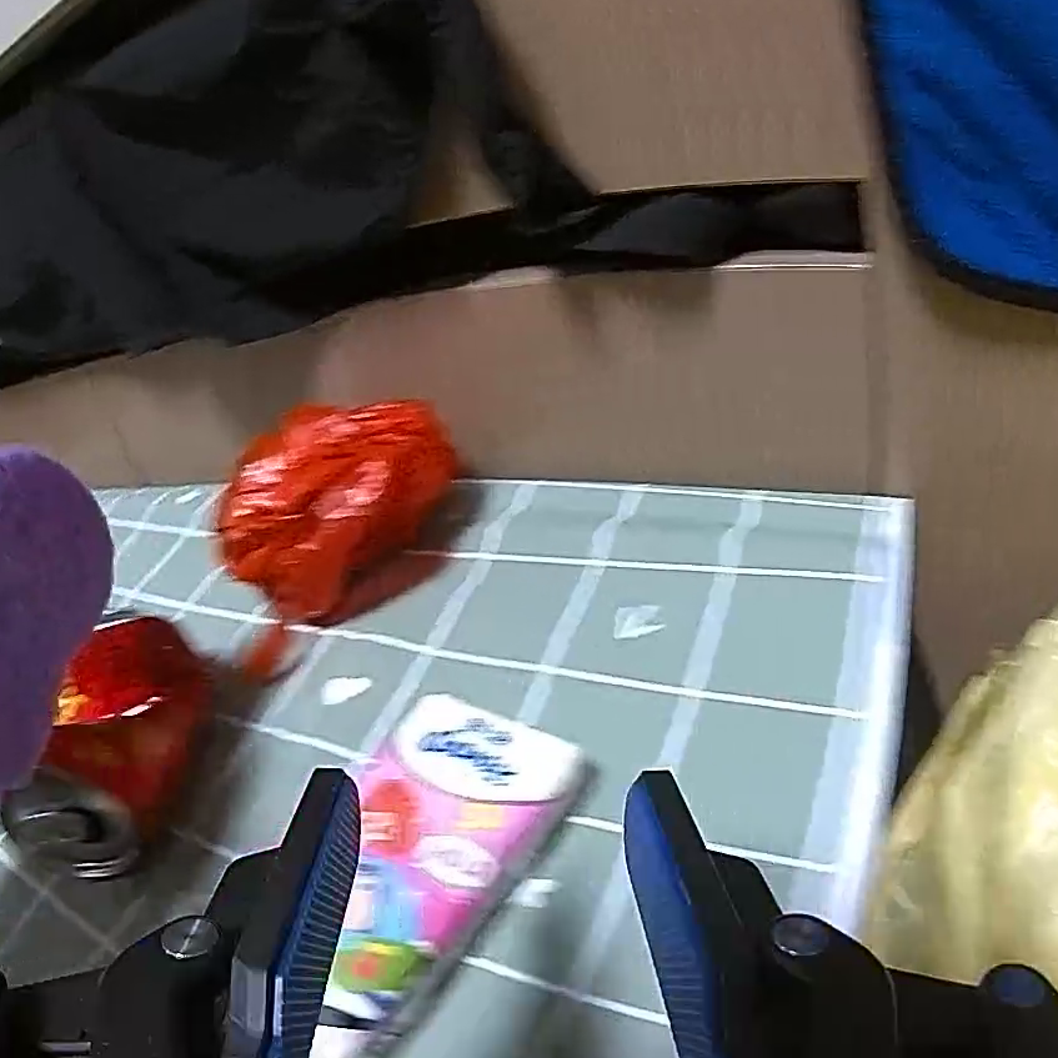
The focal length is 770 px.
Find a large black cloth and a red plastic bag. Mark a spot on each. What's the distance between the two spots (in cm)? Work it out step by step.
Large black cloth: pixel (225, 170), depth ~ 27.6 cm
Red plastic bag: pixel (329, 492), depth ~ 27.3 cm
Gap across the image ~ 15.2 cm
Depth gap = 27.6 - 27.3 = 0.3 cm
Straight-line distance = sqrt(gap across the image**2 + depth gap**2) = sqrt(15.2**2 + 0.3**2) = 15.2 cm
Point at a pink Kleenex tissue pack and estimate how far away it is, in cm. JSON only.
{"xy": [467, 791], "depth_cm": 19.7}
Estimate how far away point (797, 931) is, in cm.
7.5
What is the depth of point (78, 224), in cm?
29.0
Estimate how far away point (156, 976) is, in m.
0.068
